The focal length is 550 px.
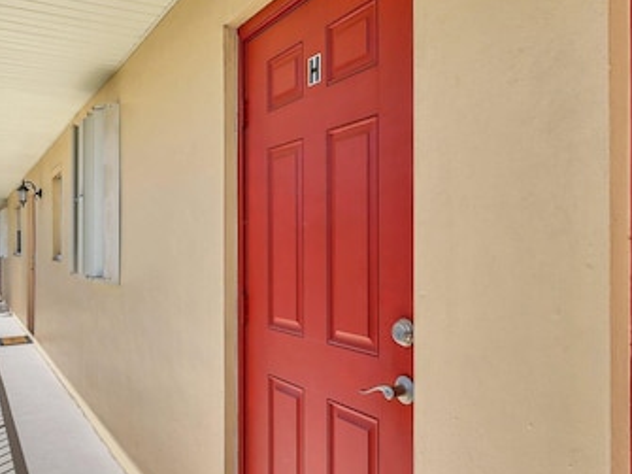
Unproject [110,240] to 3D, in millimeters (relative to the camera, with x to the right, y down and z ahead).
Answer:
(-1288, 24, 3248)

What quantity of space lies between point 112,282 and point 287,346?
188 cm

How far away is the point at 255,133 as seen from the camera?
6.62ft

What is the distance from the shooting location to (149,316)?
279cm

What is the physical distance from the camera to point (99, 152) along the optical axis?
3366mm

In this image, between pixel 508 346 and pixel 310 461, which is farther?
pixel 310 461

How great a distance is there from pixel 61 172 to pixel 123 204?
266cm

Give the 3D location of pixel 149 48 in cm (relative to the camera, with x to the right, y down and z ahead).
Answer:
(-89, -101, 281)

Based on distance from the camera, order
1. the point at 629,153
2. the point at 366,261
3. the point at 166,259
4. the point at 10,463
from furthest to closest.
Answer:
the point at 10,463, the point at 166,259, the point at 366,261, the point at 629,153

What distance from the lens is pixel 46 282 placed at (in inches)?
246

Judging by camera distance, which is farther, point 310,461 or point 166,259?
point 166,259

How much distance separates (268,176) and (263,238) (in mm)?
225

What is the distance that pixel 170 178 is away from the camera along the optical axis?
253cm

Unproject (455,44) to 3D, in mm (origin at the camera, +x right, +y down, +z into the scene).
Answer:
(280, -404, 1219)

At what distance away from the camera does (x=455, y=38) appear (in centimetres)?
122

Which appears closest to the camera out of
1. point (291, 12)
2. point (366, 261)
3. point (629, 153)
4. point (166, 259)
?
point (629, 153)

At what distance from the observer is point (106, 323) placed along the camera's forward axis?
357 cm

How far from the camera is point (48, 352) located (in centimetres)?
597

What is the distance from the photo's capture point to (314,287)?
1.74 metres

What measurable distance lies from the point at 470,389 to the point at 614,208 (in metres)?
0.45

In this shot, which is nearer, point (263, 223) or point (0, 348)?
point (263, 223)

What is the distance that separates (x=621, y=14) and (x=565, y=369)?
0.58 metres

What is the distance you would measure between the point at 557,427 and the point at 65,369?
491 cm
